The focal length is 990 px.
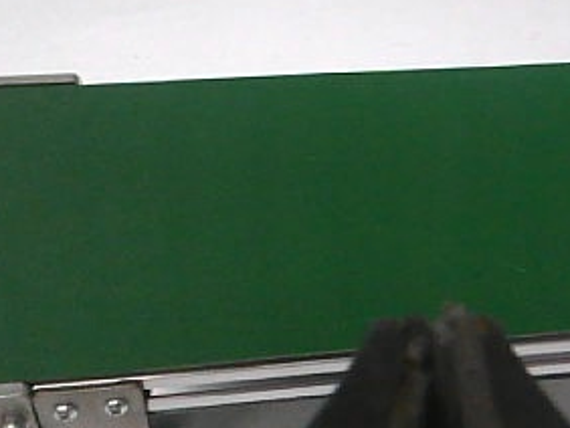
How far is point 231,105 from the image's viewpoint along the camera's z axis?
16.98 inches

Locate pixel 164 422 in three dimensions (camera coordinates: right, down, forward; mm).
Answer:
(-46, 81, 405)

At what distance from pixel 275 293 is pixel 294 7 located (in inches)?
11.17

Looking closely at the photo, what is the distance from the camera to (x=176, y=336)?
34.7 centimetres

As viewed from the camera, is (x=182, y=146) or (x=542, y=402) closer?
(x=542, y=402)

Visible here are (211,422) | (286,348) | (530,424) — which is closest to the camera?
(530,424)

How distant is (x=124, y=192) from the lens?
39.6 cm

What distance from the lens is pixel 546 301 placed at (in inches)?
13.79

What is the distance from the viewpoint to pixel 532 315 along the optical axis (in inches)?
13.64

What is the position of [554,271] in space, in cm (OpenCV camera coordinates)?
(9.9, 2.2, 36.0)

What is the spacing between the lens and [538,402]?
8.9cm

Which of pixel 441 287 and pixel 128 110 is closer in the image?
pixel 441 287

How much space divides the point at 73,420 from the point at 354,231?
11.7 cm

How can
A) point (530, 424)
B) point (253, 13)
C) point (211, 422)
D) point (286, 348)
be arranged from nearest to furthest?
point (530, 424), point (286, 348), point (211, 422), point (253, 13)

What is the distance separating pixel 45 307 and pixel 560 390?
20.5cm

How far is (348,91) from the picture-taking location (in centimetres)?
43.6

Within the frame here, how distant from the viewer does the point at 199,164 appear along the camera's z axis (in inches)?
15.99

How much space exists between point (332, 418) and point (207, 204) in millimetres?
305

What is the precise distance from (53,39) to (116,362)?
0.287m

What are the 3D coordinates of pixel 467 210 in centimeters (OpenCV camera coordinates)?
(7.1, -0.1, 38.4)

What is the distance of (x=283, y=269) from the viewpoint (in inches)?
14.41

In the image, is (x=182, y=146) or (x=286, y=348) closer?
(x=286, y=348)

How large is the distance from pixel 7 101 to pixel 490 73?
20.7cm
